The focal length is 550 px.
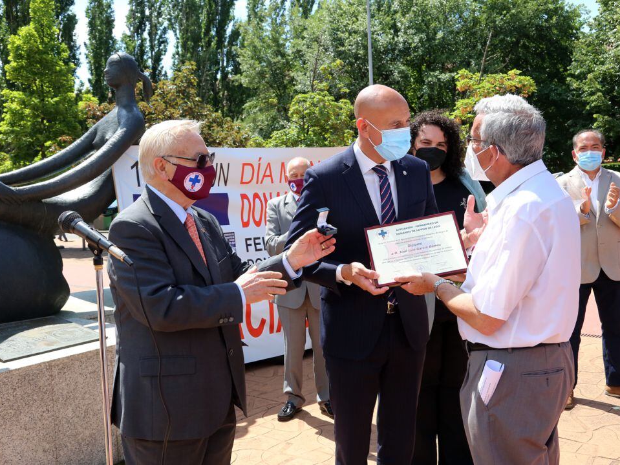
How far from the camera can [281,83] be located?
3373 cm

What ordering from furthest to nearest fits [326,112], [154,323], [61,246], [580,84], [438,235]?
1. [580,84]
2. [61,246]
3. [326,112]
4. [438,235]
5. [154,323]

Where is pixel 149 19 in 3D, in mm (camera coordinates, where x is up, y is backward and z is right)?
(14582, -37771, -10994)

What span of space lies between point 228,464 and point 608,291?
149 inches

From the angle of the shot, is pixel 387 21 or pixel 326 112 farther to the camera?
pixel 387 21

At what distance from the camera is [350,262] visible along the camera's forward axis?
280 centimetres

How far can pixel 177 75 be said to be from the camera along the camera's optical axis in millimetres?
15085

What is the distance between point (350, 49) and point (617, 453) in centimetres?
2840

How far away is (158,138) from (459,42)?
1225 inches

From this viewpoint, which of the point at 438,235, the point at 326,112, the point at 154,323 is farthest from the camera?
the point at 326,112

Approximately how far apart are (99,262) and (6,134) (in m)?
23.6

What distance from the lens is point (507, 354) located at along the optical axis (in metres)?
2.06

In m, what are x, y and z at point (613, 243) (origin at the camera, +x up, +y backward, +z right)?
(-0.09, -4.69, 2.61)

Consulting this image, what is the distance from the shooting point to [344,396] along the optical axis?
2726 millimetres

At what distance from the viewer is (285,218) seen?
5204 millimetres

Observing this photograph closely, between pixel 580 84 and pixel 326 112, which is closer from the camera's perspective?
pixel 326 112

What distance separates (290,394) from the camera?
16.2 ft

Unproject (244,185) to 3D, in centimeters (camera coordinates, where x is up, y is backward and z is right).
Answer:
(55, -643, -76)

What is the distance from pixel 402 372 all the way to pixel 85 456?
2.41 m

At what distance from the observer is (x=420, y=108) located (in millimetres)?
31264

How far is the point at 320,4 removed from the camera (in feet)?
118

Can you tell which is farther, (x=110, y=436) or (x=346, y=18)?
(x=346, y=18)

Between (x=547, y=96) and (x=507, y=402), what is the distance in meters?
31.4
